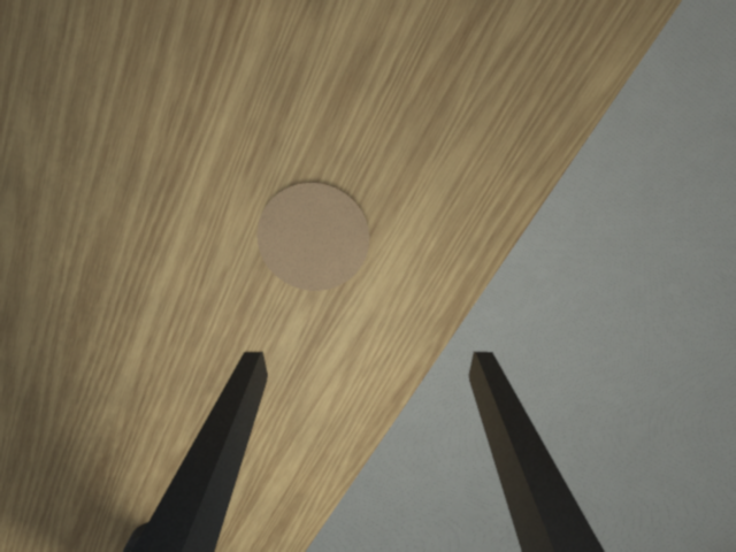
[request] How far back from the lens is point 399,59? Give it in millimetres.
[reply] Around 276 millimeters.
[request] Can you tell how far point 404,93 is from the camera? Give it in millimetres.
[reply] Maybe 285 millimeters.
[request] Point 656,314 vs point 478,117: how much deeper into the scene is the first? Give it in millimetres.
[reply] About 1174 millimeters further away.
[request] Depth to point 130,429, please. Give it in millimetres.
[reply] Roughly 389 millimeters.
[request] How much more distant from the viewpoint is point 606,240 than point 386,297? Give it in millimetres.
[reply] The gap is 977 millimeters.
